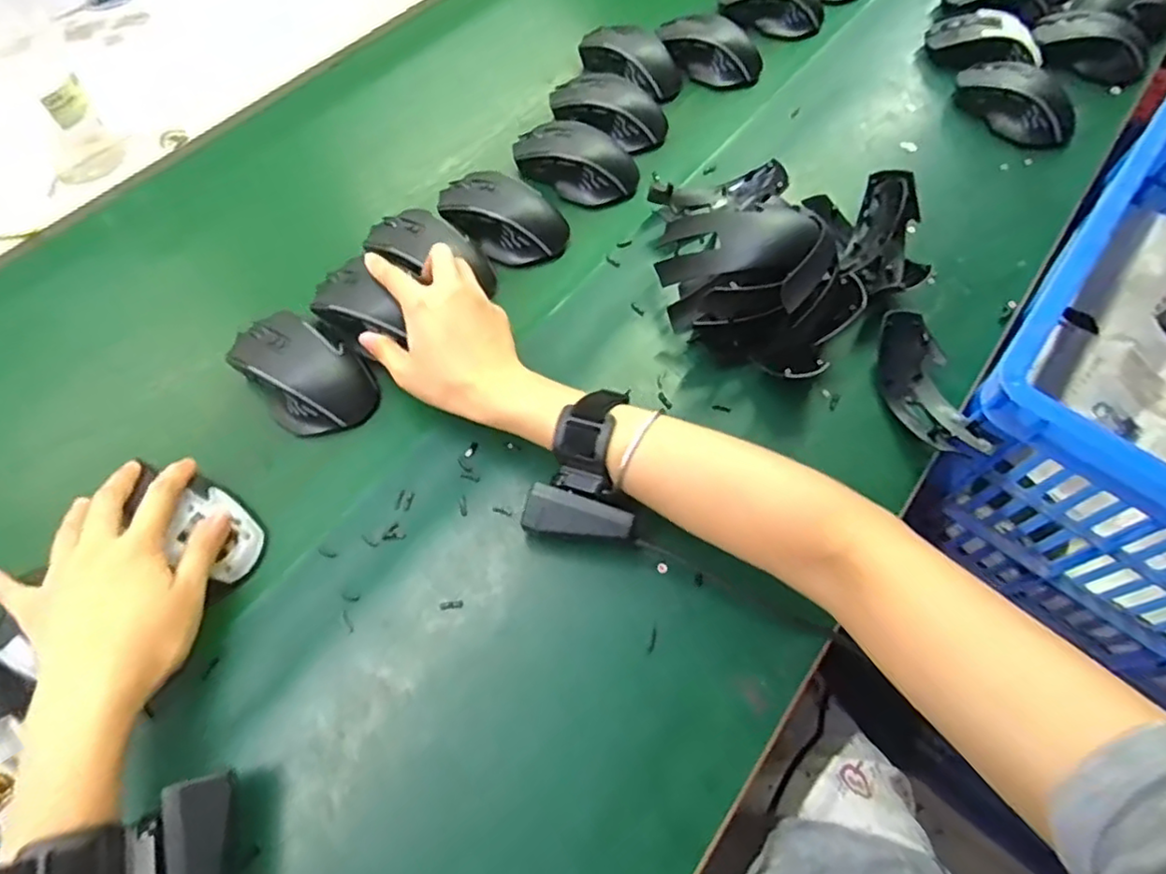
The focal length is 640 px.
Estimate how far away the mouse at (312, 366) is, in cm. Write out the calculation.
Endpoints: (259, 319), (350, 429)
Real size ≈ 10.5 cm
Apparent size = √((350 − 259)² + (429 − 319)²) = 143 px
Distance = focal length × real size / apparent size = 640 × 10.5 / 143 = 47.0 cm
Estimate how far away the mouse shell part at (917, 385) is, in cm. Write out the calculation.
Endpoints: (882, 319), (955, 451)
Real size ≈ 11.3 cm
Apparent size = √((955 − 882)² + (451 − 319)²) = 151 px
Distance = focal length × real size / apparent size = 640 × 11.3 / 151 = 47.9 cm
